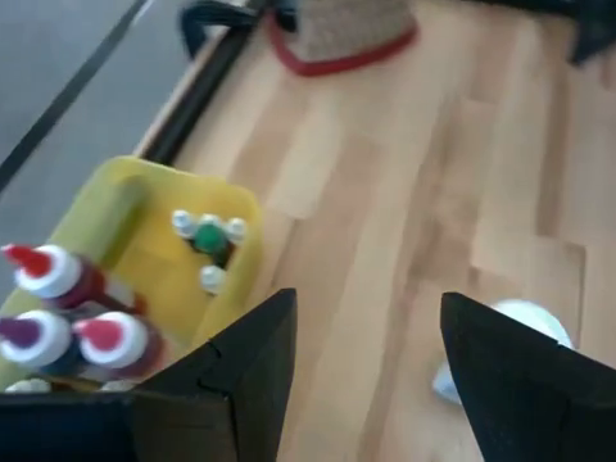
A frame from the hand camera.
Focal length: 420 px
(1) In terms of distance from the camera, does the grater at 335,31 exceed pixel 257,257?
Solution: yes
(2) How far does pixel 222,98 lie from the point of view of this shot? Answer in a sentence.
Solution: Along the camera's viewing axis, pixel 222,98 is 42.0 cm out.
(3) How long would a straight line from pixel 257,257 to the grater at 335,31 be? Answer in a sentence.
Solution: The straight-line distance between pixel 257,257 and the grater at 335,31 is 23.0 cm.
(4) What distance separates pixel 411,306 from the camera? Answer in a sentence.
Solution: The distance between the camera and pixel 411,306 comes out to 31.1 cm.
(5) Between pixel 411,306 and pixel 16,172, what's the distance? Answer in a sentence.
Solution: The 3D distance between pixel 411,306 and pixel 16,172 comes to 162.4 cm.
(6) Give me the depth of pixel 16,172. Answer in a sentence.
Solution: Pixel 16,172 has a depth from the camera of 148.9 cm.
